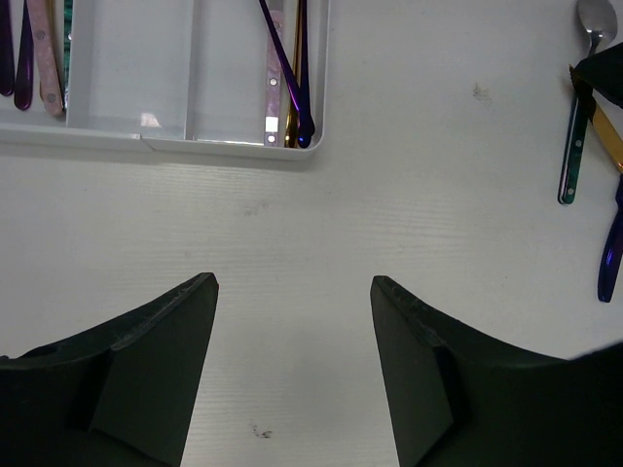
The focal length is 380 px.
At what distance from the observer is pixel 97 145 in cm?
28.9

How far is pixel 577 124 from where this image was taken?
35.5 cm

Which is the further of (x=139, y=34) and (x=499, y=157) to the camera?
(x=499, y=157)

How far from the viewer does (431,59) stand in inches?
13.37

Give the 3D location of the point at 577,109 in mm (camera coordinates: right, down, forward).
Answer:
(255, -123, 355)

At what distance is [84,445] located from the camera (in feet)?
0.220

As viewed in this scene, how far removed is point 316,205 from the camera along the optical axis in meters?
0.324

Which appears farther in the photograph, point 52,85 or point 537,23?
point 537,23

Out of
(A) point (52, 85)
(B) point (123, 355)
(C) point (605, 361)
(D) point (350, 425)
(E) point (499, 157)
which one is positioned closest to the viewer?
(C) point (605, 361)

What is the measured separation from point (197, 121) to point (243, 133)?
3.9 cm

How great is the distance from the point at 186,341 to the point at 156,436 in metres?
0.029

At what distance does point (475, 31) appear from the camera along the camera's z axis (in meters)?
0.346

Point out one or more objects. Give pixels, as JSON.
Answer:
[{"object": "blue utensil", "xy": [611, 254]}]

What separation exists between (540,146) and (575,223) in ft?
0.266

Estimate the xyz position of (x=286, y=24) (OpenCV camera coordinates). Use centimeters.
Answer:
(-1.8, -18.0, 31.7)

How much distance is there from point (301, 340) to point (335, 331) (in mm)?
30

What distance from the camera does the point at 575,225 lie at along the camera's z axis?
360mm

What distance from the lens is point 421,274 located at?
337mm
